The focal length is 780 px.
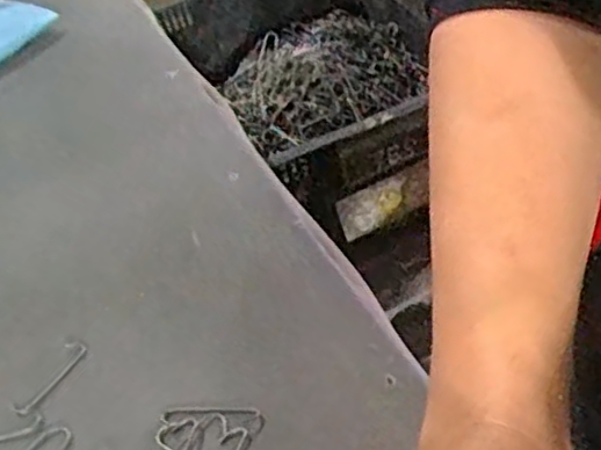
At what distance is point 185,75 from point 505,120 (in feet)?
1.111

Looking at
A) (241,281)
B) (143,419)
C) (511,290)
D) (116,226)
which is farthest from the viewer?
(116,226)

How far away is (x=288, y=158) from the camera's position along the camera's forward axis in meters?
0.556

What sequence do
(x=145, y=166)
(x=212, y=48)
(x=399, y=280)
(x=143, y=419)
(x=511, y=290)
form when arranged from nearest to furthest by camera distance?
(x=511, y=290) < (x=143, y=419) < (x=145, y=166) < (x=399, y=280) < (x=212, y=48)

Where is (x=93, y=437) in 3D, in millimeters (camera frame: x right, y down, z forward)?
(-83, 85, 314)

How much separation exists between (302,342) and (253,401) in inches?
1.46

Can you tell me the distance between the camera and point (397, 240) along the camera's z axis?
0.653 metres

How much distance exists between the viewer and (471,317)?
247 mm

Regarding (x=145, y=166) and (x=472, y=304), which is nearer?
(x=472, y=304)

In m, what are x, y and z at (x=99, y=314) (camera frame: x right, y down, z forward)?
(-0.095, 0.043, 0.373)

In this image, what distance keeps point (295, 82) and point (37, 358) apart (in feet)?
1.301

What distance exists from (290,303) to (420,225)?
0.311 meters

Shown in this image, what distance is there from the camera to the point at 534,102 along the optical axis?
27.7 cm

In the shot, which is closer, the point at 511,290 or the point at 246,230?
the point at 511,290

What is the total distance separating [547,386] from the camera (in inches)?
8.97

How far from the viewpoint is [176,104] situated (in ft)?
1.766

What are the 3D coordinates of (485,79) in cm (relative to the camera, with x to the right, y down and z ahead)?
(7.0, -5.5, 29.2)

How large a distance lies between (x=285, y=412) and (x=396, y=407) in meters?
0.045

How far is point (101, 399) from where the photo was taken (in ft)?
1.084

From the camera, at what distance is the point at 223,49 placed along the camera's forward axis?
81.9 cm

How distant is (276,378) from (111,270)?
0.123m

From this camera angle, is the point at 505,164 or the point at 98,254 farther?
the point at 98,254

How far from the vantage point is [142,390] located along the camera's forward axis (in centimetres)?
33.0
